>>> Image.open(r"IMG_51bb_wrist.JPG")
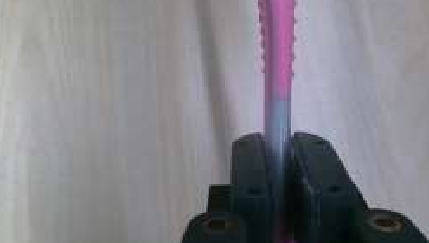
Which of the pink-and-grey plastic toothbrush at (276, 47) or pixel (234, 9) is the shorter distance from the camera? pink-and-grey plastic toothbrush at (276, 47)
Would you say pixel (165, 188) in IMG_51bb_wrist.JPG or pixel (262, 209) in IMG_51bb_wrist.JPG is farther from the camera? pixel (165, 188) in IMG_51bb_wrist.JPG
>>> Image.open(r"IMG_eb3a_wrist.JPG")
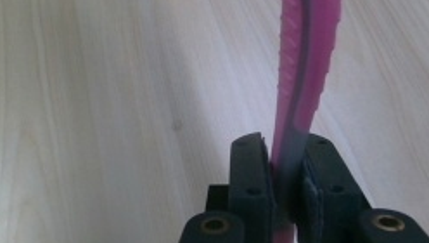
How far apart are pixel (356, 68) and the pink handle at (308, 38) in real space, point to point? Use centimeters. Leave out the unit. 15.3
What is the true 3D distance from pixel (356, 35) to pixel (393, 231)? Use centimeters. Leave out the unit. 17.6
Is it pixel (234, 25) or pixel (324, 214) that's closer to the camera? pixel (324, 214)
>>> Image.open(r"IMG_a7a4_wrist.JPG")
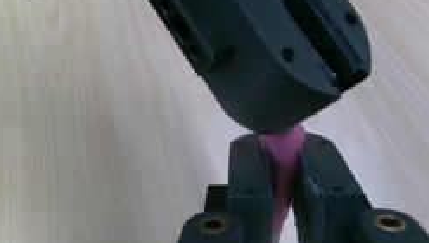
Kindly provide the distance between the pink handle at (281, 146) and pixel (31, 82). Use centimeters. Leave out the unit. 29.8
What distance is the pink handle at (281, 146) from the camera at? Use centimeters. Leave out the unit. 9.0
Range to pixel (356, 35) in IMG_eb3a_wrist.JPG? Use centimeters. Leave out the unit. 21.7
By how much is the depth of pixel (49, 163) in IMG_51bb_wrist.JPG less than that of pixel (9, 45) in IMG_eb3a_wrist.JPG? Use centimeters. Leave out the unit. 7.0
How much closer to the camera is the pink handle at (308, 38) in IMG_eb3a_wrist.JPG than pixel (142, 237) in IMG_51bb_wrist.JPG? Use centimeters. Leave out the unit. 9.4
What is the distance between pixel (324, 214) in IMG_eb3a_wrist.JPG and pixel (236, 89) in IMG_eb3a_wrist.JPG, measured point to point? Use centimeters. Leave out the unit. 14.0
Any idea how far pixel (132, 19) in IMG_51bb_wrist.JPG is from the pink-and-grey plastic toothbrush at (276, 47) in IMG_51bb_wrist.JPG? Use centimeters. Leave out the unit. 11.0
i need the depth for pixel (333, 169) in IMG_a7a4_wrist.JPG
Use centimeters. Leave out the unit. 8.3
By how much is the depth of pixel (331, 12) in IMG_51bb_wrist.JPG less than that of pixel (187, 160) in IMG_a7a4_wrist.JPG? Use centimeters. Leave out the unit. 7.0
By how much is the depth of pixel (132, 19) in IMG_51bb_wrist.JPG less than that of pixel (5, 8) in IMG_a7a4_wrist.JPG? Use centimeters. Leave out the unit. 22.9
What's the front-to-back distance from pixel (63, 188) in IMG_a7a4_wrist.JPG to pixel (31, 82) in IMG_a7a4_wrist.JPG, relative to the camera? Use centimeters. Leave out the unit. 7.5
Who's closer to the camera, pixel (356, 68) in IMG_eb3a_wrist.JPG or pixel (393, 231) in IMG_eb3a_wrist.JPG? pixel (393, 231) in IMG_eb3a_wrist.JPG
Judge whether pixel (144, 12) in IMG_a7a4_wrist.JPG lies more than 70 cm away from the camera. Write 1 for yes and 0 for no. 0
